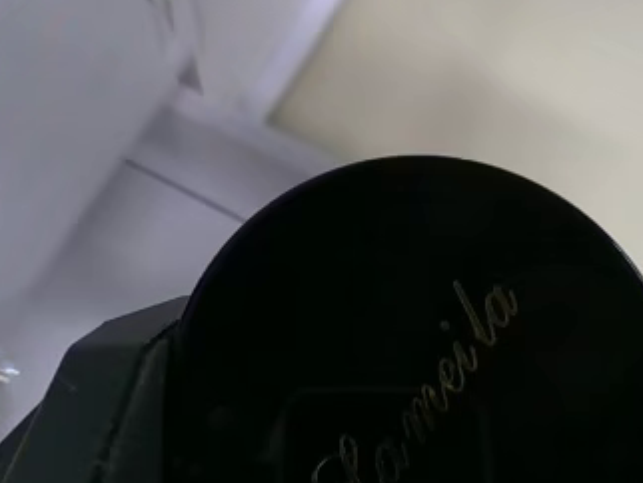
Input: How far is the black compact at (432,414) from me, looking through this camera (m)? Just the number.
Output: 0.077
Input: Estimate the camera's range to the spot at (552,334). [m] Just the number.
Output: 0.078
Input: How far away does the spot at (136,468) sit from the point where this was shot (m)? Just the number.
Output: 0.067
